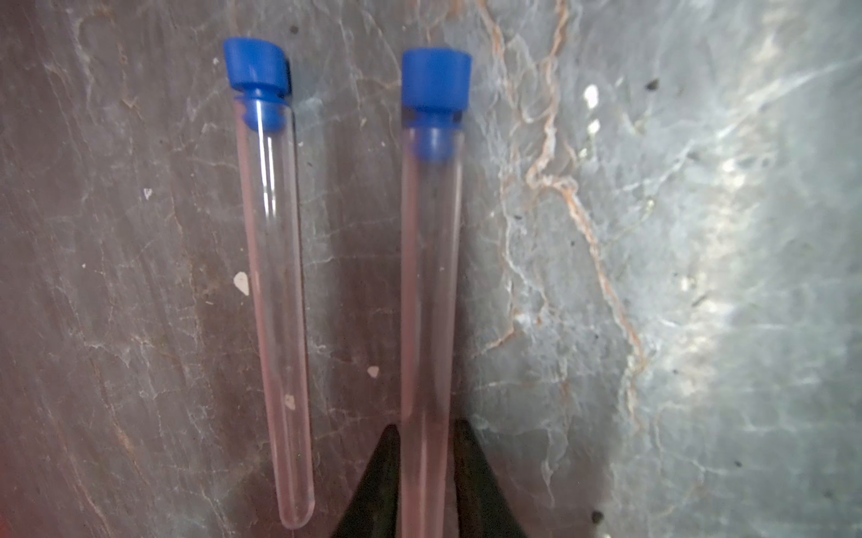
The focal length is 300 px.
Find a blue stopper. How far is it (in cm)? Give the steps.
Location: (256, 60)
Edges: (232, 87), (290, 79)
Span in the image = sqrt((290 - 232)^2 + (87 - 79)^2) = 59 px
Actual span: about 1.6 cm
Depth = focal length * actual span / span in the image = 300 * 1.6 / 59 = 8.1 cm
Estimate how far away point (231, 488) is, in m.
0.157
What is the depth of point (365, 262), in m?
0.097
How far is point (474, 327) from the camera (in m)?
0.088
